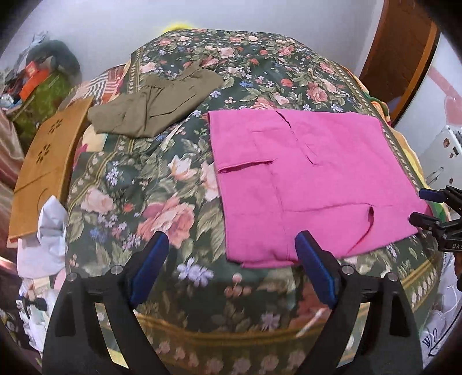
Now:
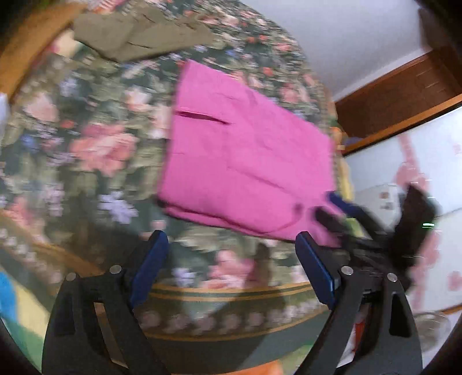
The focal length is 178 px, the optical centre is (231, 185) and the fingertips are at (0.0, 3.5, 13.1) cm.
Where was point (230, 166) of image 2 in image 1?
[286, 208]
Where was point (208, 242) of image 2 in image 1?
[286, 282]
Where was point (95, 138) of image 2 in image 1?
[155, 216]
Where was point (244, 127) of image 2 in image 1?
[287, 156]
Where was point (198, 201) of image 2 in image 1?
[266, 251]
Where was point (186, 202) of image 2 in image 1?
[256, 255]
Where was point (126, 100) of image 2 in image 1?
[170, 173]
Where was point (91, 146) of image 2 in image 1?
[154, 225]
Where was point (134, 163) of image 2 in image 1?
[199, 228]
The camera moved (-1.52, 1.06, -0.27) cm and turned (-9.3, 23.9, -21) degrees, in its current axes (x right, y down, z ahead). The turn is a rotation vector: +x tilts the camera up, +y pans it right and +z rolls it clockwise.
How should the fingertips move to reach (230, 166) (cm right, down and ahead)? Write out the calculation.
In image 1: (286, 208)
Lens distortion: too large to triangulate
Estimated depth: about 14.7 cm
Right of the camera = (x - centre x) * depth / focal length = (230 - 231) * 14.7 / 178 = -0.1 cm
Down from the camera = (y - centre y) * depth / focal length = (166 - 185) * 14.7 / 178 = -1.6 cm
Offset = (right, down, depth) - fingertips = (-0.1, -1.6, 14.7) - (0.0, 3.5, 13.1) = (-0.1, -5.1, 1.6) cm
Is that point where the fingertips would close? no
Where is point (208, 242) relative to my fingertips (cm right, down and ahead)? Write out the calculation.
In image 1: (286, 282)
Lens distortion: too large to triangulate
Estimated depth: about 12.3 cm
Right of the camera: about -1.7 cm
Down from the camera: about 4.1 cm
Offset = (right, down, depth) - fingertips = (-1.7, 4.1, 12.3) - (0.0, 3.5, 13.1) = (-1.7, 0.6, -0.8) cm
Is that point where the fingertips would close? yes
